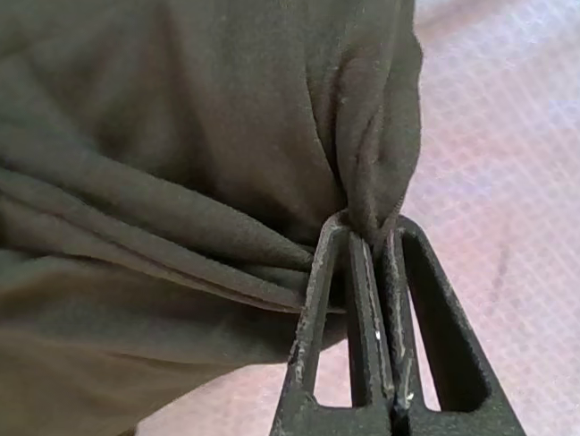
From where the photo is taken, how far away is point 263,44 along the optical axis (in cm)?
18.0

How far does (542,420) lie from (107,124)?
25.1 cm

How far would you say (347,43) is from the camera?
16.4cm

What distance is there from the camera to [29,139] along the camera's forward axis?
197 mm

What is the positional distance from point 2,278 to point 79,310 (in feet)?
0.08

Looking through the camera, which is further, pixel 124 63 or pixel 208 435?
pixel 208 435

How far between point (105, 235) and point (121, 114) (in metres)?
0.04

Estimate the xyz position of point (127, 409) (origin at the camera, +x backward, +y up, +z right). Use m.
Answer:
(-0.226, -0.074, -0.063)

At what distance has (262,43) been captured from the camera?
0.589 feet

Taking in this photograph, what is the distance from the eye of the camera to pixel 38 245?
198mm

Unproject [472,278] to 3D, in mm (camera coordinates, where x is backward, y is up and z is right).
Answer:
(-256, -28, 82)

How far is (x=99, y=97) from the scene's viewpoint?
8.01 inches

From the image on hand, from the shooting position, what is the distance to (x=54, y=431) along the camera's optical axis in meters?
0.23

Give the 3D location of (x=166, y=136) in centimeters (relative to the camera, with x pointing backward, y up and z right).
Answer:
(-20.2, 2.8, -4.2)

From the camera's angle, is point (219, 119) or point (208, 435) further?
point (208, 435)

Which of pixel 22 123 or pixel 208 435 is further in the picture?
pixel 208 435

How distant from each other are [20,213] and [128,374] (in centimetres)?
6.9

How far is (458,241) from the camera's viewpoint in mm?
250

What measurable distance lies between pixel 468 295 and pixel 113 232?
15.8 centimetres

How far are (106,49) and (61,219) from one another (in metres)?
0.06

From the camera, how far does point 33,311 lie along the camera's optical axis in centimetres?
19.7
